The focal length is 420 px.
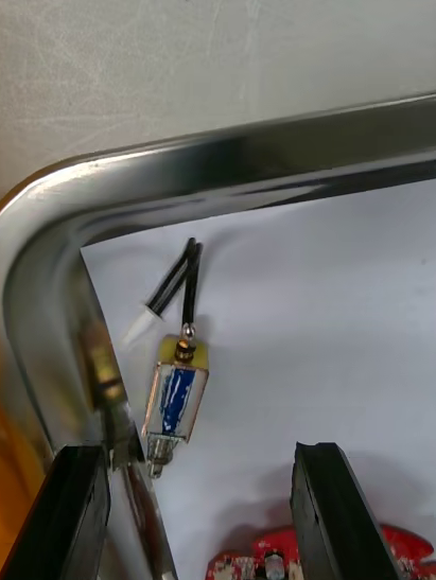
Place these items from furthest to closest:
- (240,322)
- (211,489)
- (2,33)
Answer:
(211,489), (240,322), (2,33)

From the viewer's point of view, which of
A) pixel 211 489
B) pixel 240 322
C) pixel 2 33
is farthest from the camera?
pixel 211 489

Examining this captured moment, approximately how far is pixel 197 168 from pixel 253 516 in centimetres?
13.7

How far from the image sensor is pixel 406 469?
16.1 centimetres

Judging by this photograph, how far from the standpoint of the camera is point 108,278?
0.416ft

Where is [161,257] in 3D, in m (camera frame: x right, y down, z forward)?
(-0.017, -0.010, 0.125)

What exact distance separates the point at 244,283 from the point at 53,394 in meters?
0.06

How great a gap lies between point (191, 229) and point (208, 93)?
0.04 m

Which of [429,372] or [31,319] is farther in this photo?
[429,372]

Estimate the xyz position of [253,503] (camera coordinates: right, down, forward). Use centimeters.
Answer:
(1.3, 8.0, 16.2)

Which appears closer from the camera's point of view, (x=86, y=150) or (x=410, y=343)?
(x=86, y=150)

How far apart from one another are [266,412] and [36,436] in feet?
0.24

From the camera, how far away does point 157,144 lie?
8.8cm

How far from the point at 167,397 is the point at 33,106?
0.09m

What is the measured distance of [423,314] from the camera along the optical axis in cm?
13.8

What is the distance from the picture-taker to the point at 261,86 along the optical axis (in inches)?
4.37

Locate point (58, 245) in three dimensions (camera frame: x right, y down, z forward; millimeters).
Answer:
(-41, -12, 106)

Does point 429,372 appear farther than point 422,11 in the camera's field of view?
Yes

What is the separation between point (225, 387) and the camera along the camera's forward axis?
14.3 cm

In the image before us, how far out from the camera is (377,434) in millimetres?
154

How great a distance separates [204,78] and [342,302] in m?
0.08

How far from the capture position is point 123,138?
114 millimetres

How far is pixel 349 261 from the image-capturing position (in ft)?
0.42
